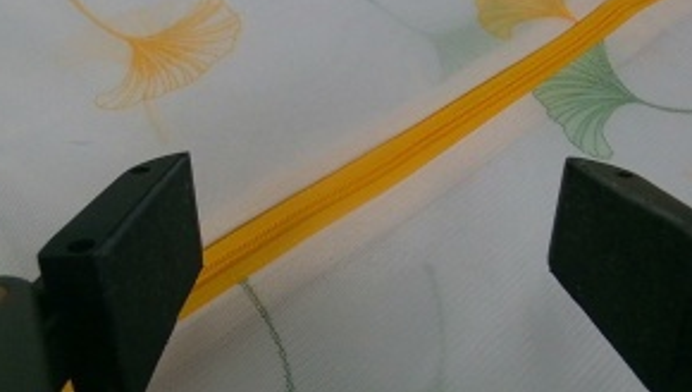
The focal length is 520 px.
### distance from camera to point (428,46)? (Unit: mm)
172 millimetres.

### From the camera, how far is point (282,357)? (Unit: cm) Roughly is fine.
12 centimetres.

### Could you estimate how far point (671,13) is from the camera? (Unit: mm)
181 millimetres.

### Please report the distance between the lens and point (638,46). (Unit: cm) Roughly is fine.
17 centimetres.

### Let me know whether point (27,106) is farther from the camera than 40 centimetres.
No.

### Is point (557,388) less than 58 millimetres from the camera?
No.

